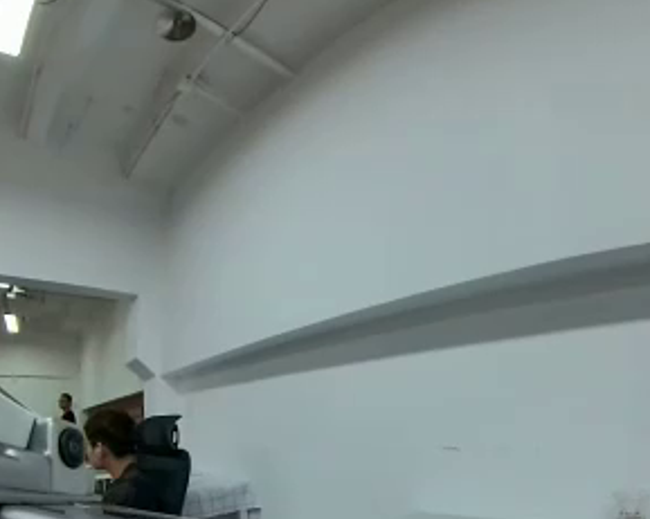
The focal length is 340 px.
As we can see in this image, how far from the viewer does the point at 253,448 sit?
164.0 centimetres

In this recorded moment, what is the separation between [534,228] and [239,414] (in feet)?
5.628

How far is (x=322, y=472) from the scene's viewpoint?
1246 mm

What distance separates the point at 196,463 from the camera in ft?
6.853

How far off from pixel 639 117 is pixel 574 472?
39.18 inches

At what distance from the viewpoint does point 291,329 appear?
1.412 meters

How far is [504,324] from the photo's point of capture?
924 mm

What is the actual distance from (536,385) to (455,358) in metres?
0.278

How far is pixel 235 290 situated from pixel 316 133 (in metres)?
0.869

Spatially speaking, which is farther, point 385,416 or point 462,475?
point 385,416

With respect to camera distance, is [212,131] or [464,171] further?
[212,131]

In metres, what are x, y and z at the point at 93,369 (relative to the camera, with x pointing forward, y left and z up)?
(4.765, 3.614, -1.393)

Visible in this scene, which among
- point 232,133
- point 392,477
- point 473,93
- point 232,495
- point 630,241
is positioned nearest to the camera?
point 630,241

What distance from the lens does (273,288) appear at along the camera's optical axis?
5.206 feet

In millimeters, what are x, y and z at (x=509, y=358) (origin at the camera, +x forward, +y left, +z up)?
(877, -539, -265)

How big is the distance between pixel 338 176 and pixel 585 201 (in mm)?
955

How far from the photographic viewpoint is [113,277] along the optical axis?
8.350 feet

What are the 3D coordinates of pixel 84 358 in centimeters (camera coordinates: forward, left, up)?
(557.6, 437.0, -141.6)

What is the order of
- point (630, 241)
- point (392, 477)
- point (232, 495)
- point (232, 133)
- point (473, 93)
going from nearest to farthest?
point (630, 241) < point (392, 477) < point (473, 93) < point (232, 495) < point (232, 133)

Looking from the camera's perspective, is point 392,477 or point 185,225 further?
point 185,225

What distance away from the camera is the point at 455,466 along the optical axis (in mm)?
862

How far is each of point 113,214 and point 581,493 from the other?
10.905 feet

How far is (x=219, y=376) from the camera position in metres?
2.056
